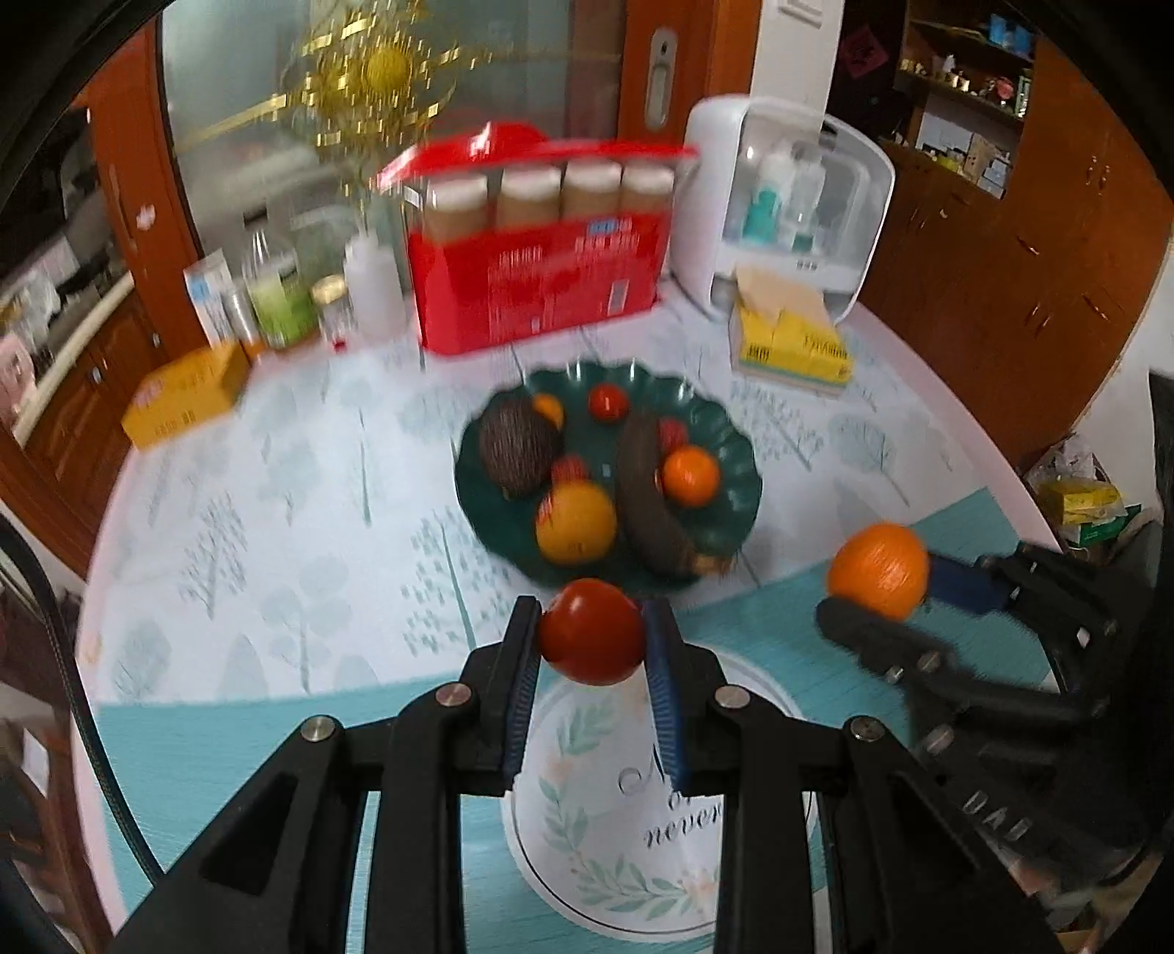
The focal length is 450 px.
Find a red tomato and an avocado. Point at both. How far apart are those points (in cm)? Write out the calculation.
Red tomato: at (591, 631), depth ≈ 10.7 cm
Avocado: at (517, 448), depth ≈ 31.7 cm
Offset across the image ≈ 8.3 cm
Depth offset = 31.7 - 10.7 = 21.0 cm
Total distance = √(offset across the image² + depth offset²) = √(8.3² + 21.0²) = 22.6 cm
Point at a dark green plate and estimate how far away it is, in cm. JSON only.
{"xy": [734, 506], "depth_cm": 33.8}
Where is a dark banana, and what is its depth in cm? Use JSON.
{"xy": [649, 499], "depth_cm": 31.3}
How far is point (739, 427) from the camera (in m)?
0.414
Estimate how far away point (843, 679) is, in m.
0.271
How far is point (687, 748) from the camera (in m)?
0.069
